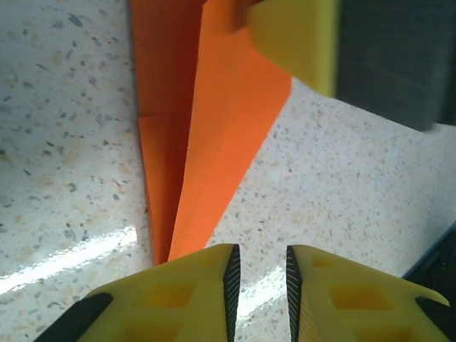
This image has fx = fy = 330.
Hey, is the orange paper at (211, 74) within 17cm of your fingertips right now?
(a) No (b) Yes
(b)
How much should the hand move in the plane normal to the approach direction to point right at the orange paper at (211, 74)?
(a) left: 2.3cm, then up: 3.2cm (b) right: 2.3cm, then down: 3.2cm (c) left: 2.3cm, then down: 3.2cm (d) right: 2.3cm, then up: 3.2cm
(a)
